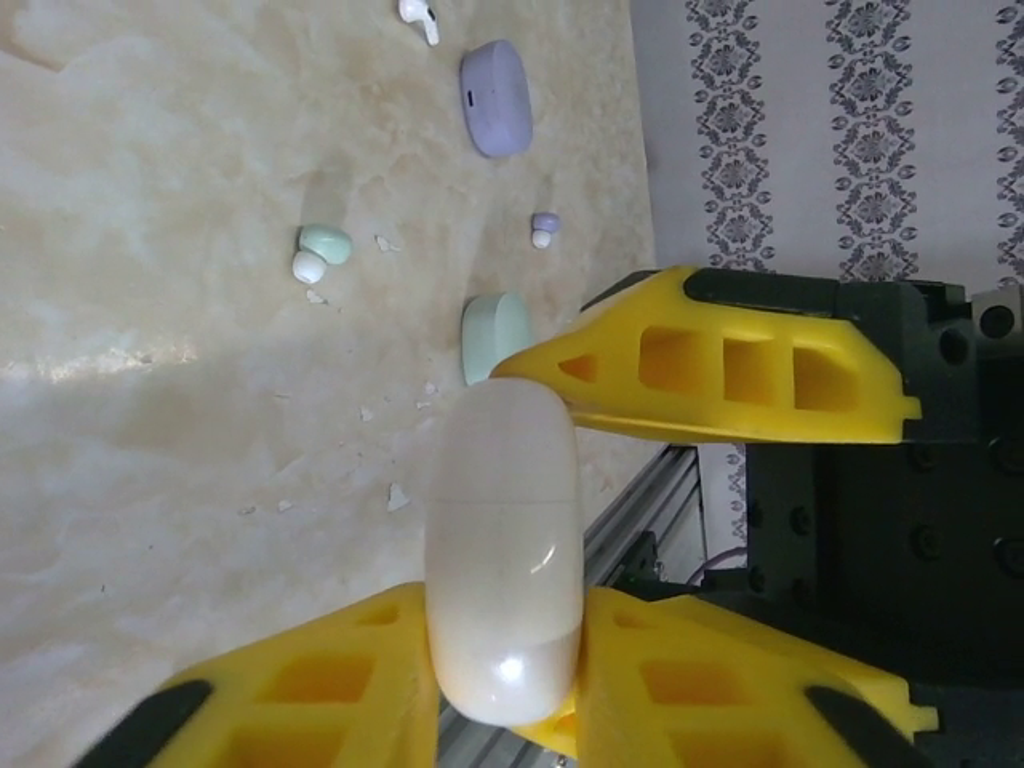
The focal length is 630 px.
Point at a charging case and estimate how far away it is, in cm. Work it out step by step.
Position in the image: (492, 76)
Edges: (462, 103), (529, 94)
Span in the image = √((529 − 462)² + (103 − 94)²) = 68 px
Real span ≈ 3.9 cm
Distance from the camera = focal length × real span ÷ span in the image = 630 × 3.9 ÷ 68 = 36.1 cm
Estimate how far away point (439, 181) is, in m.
0.327
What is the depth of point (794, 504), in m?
0.143
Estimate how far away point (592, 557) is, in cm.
50.6
